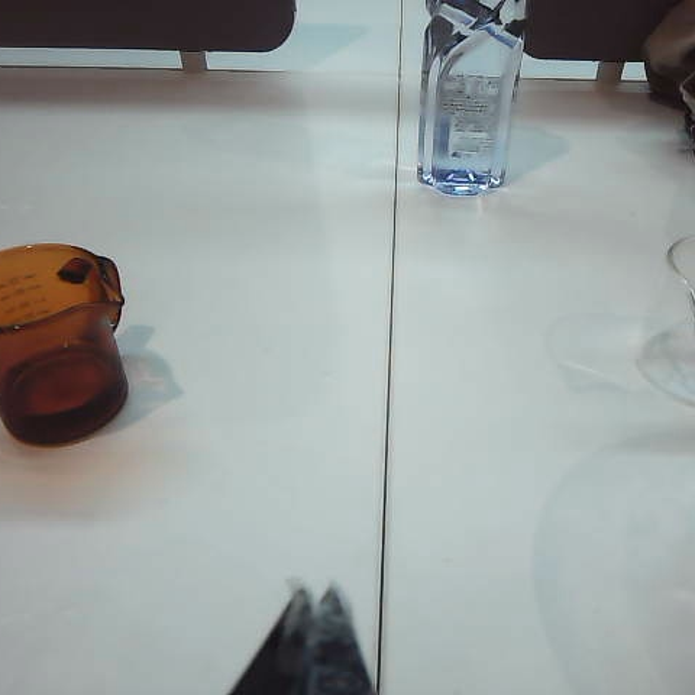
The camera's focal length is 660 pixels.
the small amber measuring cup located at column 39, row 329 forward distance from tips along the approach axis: 13.6 cm
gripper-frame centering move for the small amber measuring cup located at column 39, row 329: left 11.3 cm, then down 3.4 cm
